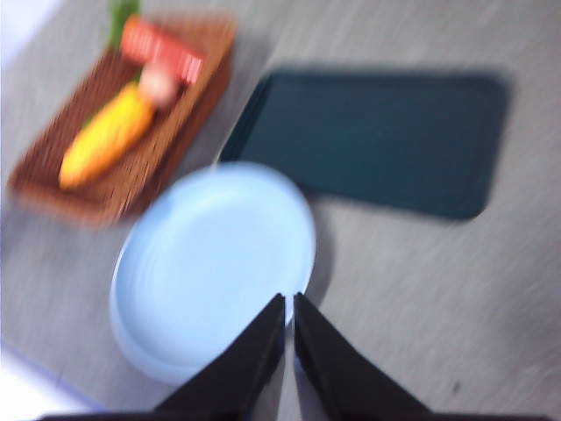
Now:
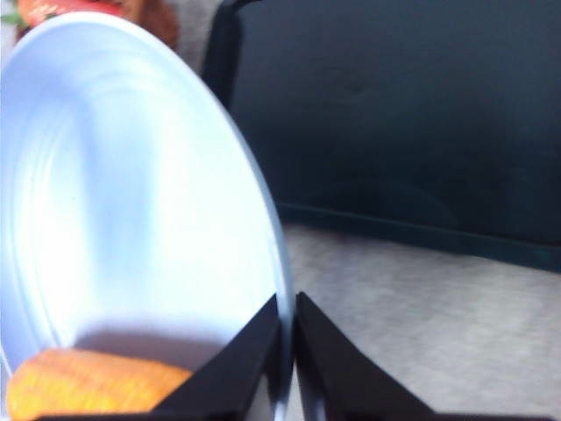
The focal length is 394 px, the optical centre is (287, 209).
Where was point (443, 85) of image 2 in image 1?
[401, 130]
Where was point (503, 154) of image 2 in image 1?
[427, 165]
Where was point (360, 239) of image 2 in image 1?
[341, 202]
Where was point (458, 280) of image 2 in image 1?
[394, 225]
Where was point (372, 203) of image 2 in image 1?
[352, 183]
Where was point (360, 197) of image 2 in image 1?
[345, 179]
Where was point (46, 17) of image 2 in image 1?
[144, 33]
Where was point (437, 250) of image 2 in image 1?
[386, 209]
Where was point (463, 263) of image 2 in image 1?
[398, 216]
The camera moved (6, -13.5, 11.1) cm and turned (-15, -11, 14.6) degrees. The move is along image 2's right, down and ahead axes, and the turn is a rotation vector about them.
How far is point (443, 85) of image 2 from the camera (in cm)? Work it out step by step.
In image 1: (401, 130)
Lens distortion: small
With the camera's turn undone = (401, 130) rotated by (15, 11, -14.6) degrees = (463, -40)
Disparity in y = -40 - 85 = -125 px
Pixels from centre = -40 - 209 = -249 px
Depth = (focal length × move down - pixels from centre × move ahead) / disparity = (394 × (-13.5) - (-249) × 11.1) / (-125) = (-5319 - (-2763.9)) / (-125) = -2555.1 / (-125) = 20.4 cm
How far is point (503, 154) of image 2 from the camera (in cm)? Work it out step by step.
In image 1: (427, 165)
Lens distortion: small
With the camera's turn undone = (427, 165) rotated by (15, 11, -14.6) degrees = (502, -7)
Disparity in y = -7 - 154 = -161 px
Pixels from centre = -7 - 209 = -216 px
Depth = (focal length × move down - pixels from centre × move ahead) / disparity = (394 × (-13.5) - (-216) × 11.1) / (-161) = (-5319 - (-2397.6)) / (-161) = -2921.4 / (-161) = 18.1 cm
